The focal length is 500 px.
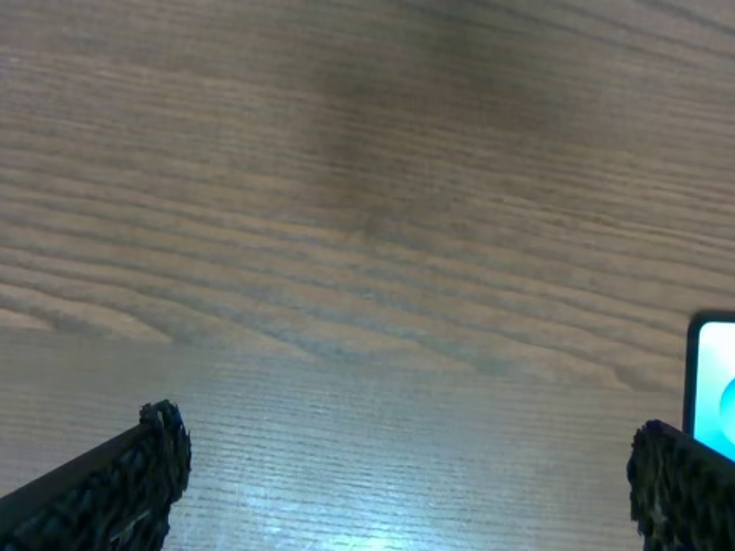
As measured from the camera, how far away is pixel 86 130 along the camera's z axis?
27.1 cm

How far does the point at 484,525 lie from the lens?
0.874ft

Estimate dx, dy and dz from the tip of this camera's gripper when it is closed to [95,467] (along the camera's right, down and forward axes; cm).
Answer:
(-4.9, -0.4, -1.6)

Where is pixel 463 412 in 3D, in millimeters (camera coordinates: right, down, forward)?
(52, 75, 268)

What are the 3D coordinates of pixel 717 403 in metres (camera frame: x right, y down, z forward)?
(0.194, 0.071, 0.259)

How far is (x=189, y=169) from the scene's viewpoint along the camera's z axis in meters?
0.271

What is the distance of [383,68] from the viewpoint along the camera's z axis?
272 millimetres

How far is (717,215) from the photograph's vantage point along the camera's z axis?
10.63 inches

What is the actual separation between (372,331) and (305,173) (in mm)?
92

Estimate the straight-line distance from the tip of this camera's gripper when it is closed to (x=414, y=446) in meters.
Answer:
0.183

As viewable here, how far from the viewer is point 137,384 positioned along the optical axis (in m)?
0.268

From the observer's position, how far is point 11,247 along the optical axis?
0.270 metres

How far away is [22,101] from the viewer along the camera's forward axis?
27.2 centimetres

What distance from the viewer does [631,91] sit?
0.272 m

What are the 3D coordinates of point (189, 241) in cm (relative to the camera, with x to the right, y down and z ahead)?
(-9.3, -1.8, 27.0)

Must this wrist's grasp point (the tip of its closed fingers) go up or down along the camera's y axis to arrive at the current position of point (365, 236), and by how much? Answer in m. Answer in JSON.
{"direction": "up", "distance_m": 0.055}

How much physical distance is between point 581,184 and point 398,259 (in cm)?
11.1

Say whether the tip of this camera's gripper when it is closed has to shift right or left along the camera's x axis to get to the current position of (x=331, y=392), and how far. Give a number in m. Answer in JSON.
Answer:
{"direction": "left", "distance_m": 0.026}

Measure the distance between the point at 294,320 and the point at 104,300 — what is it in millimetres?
98

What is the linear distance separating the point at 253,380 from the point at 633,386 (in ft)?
0.687

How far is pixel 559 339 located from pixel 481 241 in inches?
2.75

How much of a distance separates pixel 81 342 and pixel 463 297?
0.201 meters
